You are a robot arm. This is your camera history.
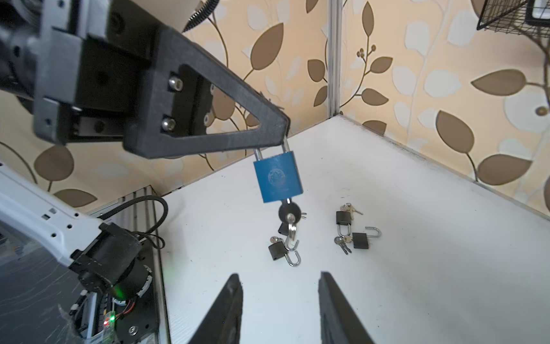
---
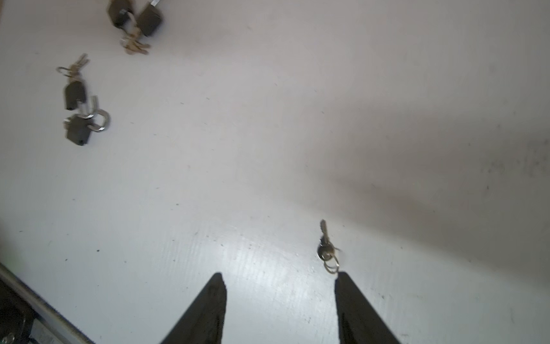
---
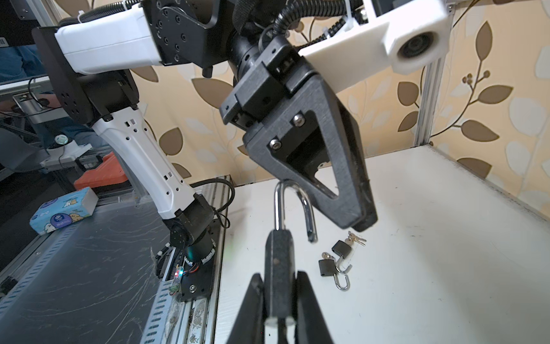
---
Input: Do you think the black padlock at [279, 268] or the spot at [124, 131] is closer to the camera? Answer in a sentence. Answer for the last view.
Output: Looking at the black padlock at [279, 268] and the spot at [124, 131], what sits nearer the lens is the black padlock at [279, 268].
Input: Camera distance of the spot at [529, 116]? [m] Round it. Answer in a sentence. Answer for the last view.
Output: The z-distance from the camera to the spot at [529, 116] is 0.47 metres.
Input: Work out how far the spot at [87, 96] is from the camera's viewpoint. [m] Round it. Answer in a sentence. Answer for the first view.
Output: As far as I can tell, the spot at [87, 96] is 0.09 metres from the camera.
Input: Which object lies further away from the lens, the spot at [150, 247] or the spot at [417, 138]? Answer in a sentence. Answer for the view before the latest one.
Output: As for the spot at [150, 247] and the spot at [417, 138], the farther away is the spot at [150, 247].
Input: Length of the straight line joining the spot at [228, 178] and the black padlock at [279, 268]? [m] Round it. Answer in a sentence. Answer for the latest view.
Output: Taking depth into account, the spot at [228, 178] and the black padlock at [279, 268] are 0.72 metres apart.
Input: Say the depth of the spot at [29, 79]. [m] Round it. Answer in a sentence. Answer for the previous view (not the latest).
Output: From the lens, the spot at [29, 79] is about 0.37 metres away.
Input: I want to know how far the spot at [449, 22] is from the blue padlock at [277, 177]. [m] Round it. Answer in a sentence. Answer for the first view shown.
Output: In the real scene, the spot at [449, 22] and the blue padlock at [277, 177] are separated by 0.60 metres, point to point.
